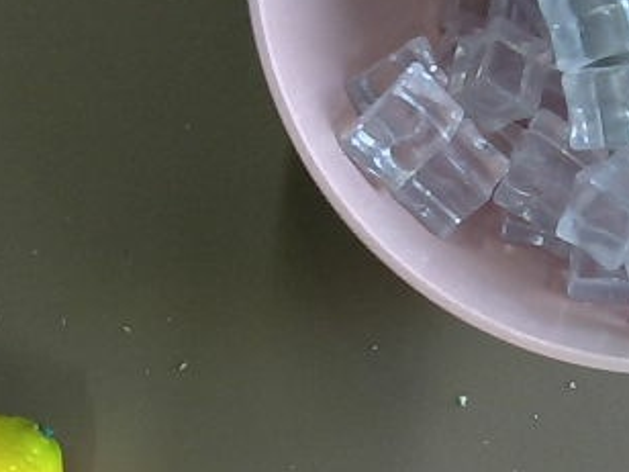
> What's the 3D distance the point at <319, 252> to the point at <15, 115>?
about 119 millimetres
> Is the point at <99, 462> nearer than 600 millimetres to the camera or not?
yes
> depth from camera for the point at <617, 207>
about 234 millimetres
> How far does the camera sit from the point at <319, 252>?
about 328 millimetres
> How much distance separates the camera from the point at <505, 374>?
about 315 millimetres
